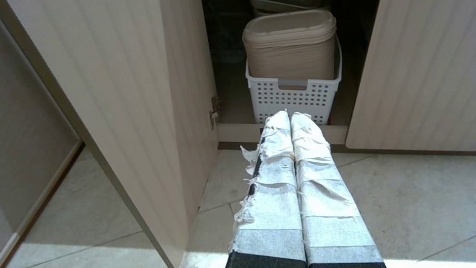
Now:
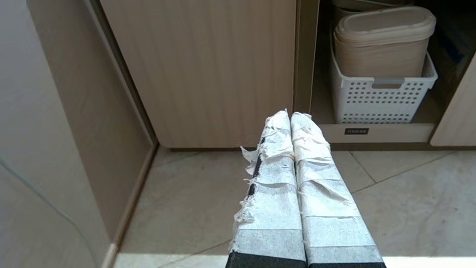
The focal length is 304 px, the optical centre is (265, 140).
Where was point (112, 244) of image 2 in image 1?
[15, 233]
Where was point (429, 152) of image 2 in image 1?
[349, 154]
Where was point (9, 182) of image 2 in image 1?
out of view
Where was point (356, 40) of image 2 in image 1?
[257, 41]
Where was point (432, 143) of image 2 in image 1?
[348, 146]
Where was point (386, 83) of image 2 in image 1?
[294, 84]
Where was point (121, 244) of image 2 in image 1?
[26, 234]
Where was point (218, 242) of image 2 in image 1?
[120, 235]
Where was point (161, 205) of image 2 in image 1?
[76, 197]
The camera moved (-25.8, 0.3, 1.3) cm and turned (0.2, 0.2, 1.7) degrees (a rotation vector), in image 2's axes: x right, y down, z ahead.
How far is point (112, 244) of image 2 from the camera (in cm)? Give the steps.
In image 1: (15, 233)
Lens distortion: too large to triangulate
Depth by eye ~ 75.9 cm
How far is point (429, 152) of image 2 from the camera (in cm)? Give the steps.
In image 1: (349, 154)
Lens distortion: small
Without the rotation = (349, 154) rotated by (-0.2, -0.2, -1.7) degrees = (348, 153)
Disparity in x = 348 - 429 = -81 px
Pixels from centre = 348 - 265 = 83 px
Depth = (focal length * move right - pixels from centre * move ahead) / disparity = (304 * (-25.8) - 83 * 1.3) / (-81) = (-7843.2 - 107.9) / (-81) = -7951.1 / (-81) = 98.2 cm
